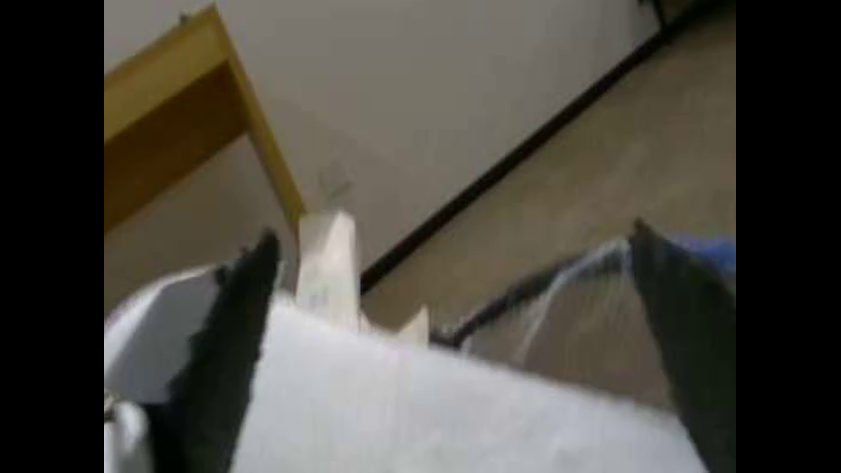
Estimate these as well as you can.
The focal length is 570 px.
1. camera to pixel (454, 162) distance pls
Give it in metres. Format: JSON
{"answer_m": 2.09}
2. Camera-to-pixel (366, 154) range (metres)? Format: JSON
{"answer_m": 1.97}
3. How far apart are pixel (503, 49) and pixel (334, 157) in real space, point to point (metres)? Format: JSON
{"answer_m": 0.71}
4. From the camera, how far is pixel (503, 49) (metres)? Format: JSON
{"answer_m": 2.12}
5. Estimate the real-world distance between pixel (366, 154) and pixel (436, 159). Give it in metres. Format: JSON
{"answer_m": 0.26}
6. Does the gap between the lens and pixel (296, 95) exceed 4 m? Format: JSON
{"answer": false}
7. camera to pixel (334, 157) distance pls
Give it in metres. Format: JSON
{"answer_m": 1.93}
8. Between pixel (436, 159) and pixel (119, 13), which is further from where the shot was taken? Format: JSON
{"answer": "pixel (436, 159)"}
